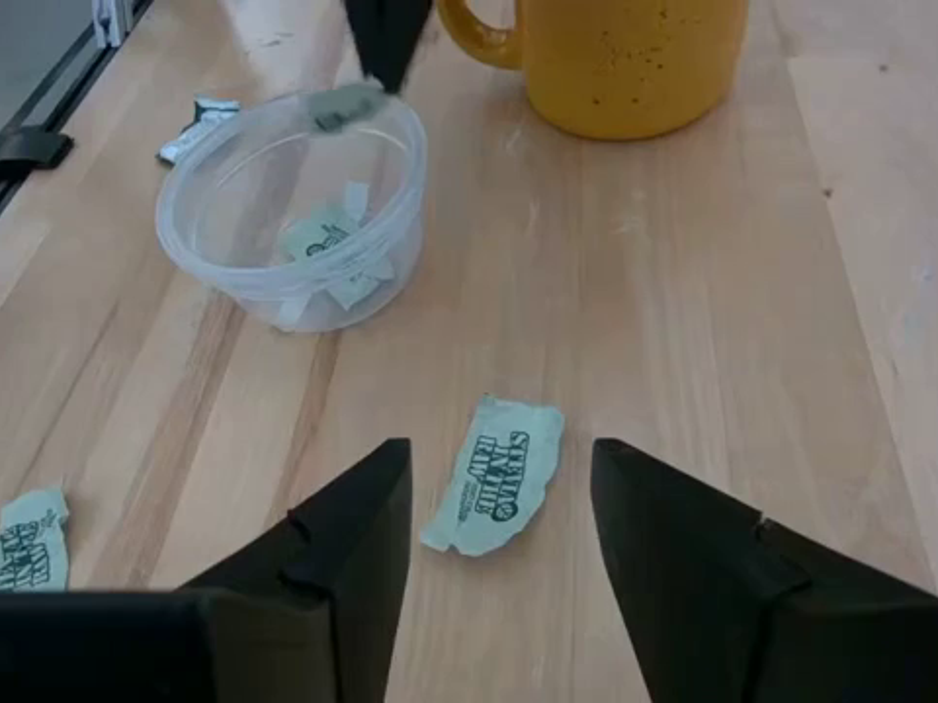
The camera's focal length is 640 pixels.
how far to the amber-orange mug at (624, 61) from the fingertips I'd put it at 206 mm.
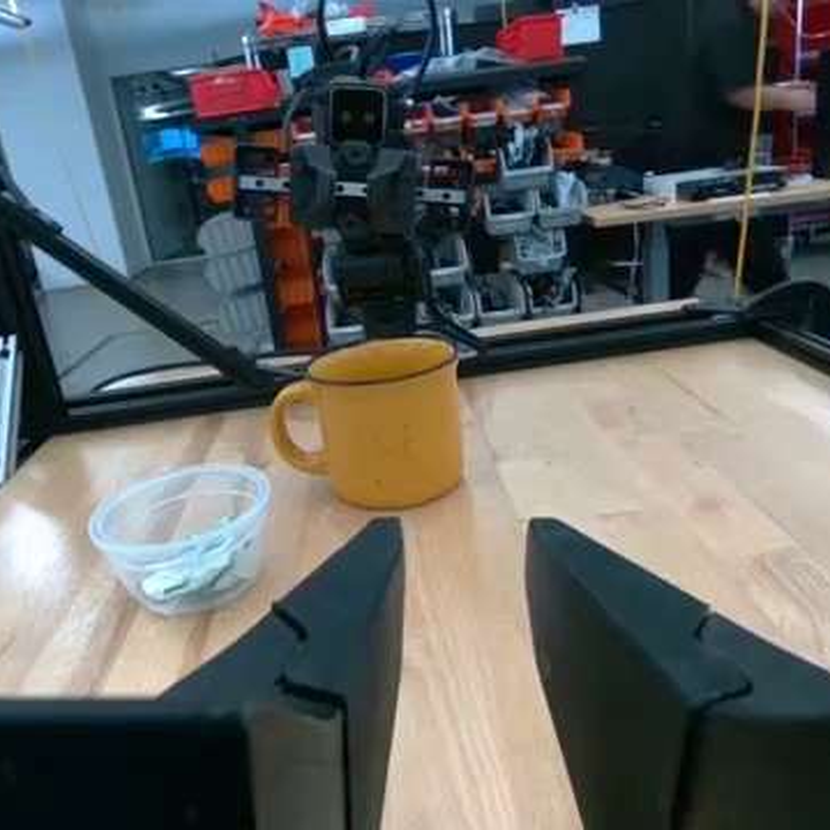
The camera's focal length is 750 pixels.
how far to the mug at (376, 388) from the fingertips I'd put it at 363 mm.
